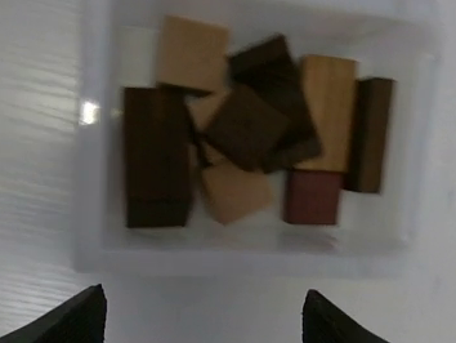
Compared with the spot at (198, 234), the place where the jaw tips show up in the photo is lower.
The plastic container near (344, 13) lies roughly 7.9 in from the fingertips.
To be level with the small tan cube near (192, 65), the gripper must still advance 5.1 in.
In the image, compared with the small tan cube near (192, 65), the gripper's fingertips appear lower.
